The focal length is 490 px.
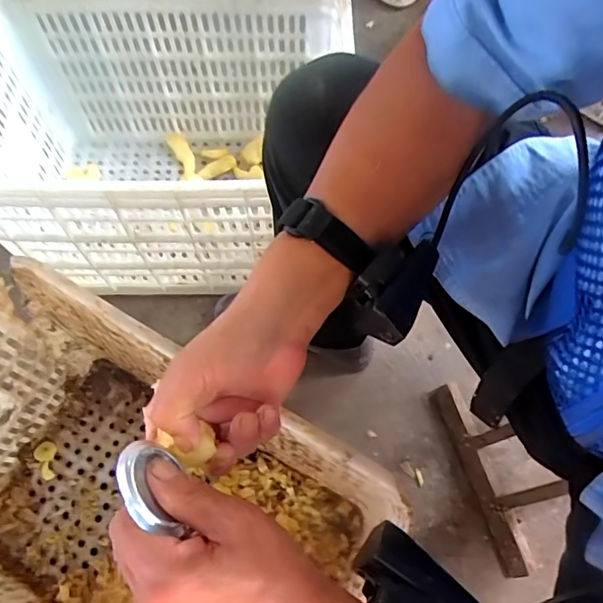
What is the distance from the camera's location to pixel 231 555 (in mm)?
241

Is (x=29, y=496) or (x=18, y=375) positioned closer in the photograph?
(x=18, y=375)

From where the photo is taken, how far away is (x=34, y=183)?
576 mm

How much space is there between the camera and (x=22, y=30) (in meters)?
0.770

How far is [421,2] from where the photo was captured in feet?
3.890

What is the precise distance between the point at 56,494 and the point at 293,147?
1.983 ft

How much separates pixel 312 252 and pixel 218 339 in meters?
0.080

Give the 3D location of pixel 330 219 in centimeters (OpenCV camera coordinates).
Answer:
(1.8, -5.0, 31.1)

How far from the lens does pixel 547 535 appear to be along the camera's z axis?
691 millimetres

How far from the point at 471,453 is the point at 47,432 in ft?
2.107

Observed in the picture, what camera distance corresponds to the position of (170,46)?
2.628 ft

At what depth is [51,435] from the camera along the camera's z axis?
72.5cm

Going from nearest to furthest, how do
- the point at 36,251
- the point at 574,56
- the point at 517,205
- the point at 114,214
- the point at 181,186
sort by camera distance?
the point at 574,56, the point at 517,205, the point at 181,186, the point at 114,214, the point at 36,251

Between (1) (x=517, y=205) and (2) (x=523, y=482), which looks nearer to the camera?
(1) (x=517, y=205)

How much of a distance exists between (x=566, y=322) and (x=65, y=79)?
876 millimetres

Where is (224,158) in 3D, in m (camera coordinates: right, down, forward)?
(-0.138, -0.251, 0.907)

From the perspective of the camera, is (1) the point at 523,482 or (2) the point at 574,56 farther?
(1) the point at 523,482

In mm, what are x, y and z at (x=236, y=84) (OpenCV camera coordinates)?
(-113, -374, 901)

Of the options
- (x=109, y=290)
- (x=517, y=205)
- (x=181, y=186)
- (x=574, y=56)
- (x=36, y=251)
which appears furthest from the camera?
(x=109, y=290)

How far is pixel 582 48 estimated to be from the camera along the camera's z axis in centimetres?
25.9

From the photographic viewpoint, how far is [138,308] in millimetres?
848

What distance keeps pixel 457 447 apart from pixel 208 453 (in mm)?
546

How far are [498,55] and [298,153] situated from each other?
0.551 feet
